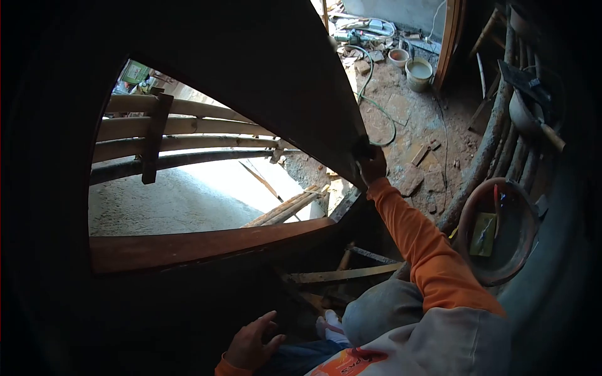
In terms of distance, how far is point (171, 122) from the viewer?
43.0 cm

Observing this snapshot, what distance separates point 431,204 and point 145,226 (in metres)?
2.36

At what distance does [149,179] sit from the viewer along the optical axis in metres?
0.44

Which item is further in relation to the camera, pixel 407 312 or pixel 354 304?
pixel 354 304

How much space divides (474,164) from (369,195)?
37.2 cm

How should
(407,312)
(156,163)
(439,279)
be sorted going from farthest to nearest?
(156,163) > (439,279) > (407,312)

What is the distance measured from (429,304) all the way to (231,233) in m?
0.56

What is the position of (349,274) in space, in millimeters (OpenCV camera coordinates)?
(213, 380, 826)

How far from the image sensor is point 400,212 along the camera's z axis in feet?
1.24

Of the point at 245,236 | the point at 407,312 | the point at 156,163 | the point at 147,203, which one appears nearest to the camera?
the point at 407,312

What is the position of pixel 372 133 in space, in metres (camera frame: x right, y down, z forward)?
(0.784, -0.690, 2.039)

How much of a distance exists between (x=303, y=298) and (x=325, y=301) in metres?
0.11

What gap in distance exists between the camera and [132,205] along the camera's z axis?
71.8cm

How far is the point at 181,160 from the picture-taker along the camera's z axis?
0.58m

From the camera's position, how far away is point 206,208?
124.8 cm

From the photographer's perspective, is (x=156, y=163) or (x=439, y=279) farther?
(x=156, y=163)

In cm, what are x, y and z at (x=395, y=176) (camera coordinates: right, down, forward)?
(98.1, -17.9, 190.3)

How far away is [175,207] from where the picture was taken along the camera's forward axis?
974mm

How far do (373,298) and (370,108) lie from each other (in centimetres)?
224.5

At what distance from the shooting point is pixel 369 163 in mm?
469

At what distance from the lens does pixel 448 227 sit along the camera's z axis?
436 millimetres

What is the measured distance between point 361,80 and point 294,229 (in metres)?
2.21
